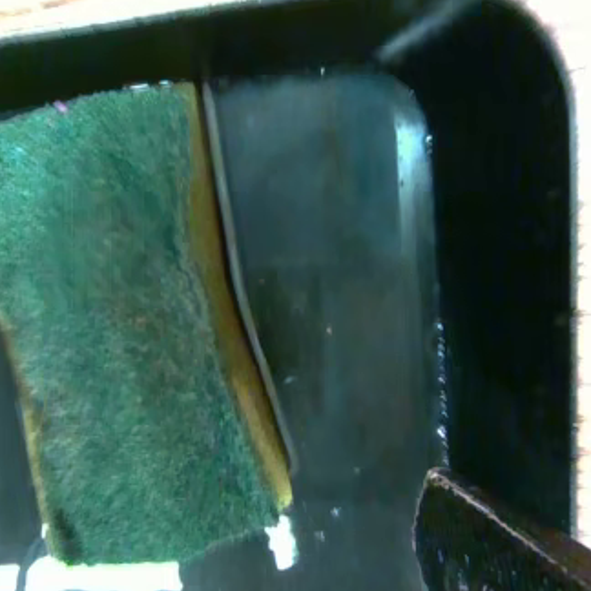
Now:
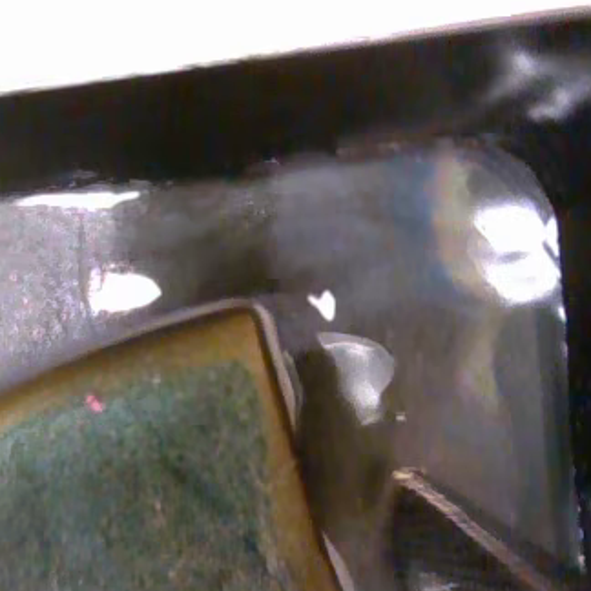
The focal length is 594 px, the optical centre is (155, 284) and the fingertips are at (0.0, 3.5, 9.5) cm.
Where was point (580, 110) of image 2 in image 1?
[435, 42]
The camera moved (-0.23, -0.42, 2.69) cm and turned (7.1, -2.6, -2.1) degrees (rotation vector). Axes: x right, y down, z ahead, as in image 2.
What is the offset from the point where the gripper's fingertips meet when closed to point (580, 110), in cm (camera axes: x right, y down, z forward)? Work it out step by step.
Match in image 1: (435, 42)
Lens distortion: small
Corrected for the turn = (435, 42) rotated by (-7.1, 2.6, 2.1) degrees = (464, 130)
Shift in x = 464 - 580 = -116 px
Pixels from centre = 464 - 155 = 309 px
Depth = (focal length · move right - pixels from centre · move ahead) / shift = (594 · (-0.23) - 309 · 2.69) / (-116) = (-136.62 - 831.21) / (-116) = -967.83 / (-116) = 8.3 cm
Right of the camera = (x - centre x) · depth / focal length = (580 - 155) · 8.3 / 594 = 5.9 cm
Down from the camera = (y - centre y) · depth / focal length = (110 - 284) · 8.3 / 594 = -2.4 cm
From the fingertips = (right, down, depth) - fingertips = (5.9, -2.4, 8.3) - (0.0, 3.5, 9.5) = (5.9, -5.9, -1.2) cm
Between the fingers? no
